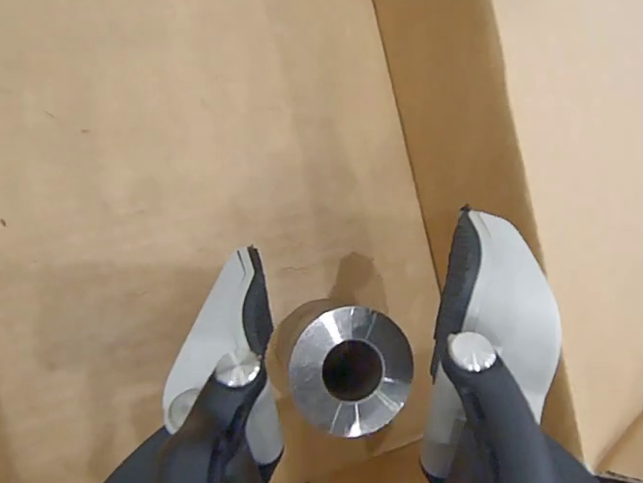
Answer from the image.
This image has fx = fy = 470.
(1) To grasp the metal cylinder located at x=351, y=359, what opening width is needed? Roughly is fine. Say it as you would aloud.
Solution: Thirty-seven millimetres
